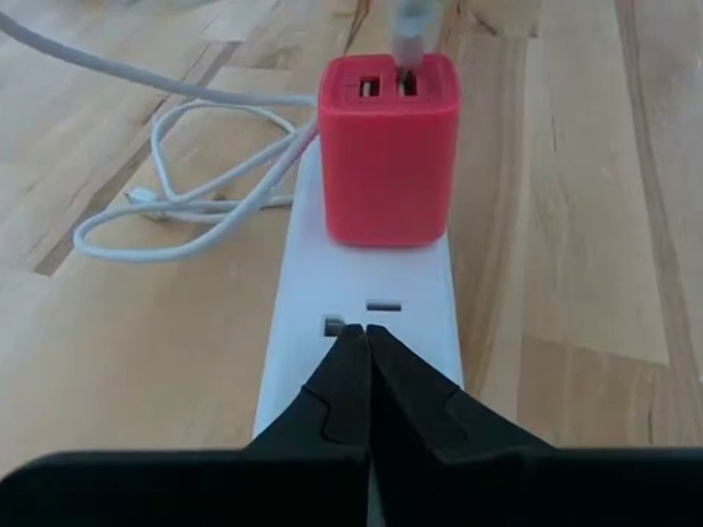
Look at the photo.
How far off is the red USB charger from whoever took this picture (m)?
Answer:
0.112
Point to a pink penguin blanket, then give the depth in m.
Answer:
not visible
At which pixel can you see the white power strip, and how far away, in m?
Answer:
[353, 293], 0.125 m
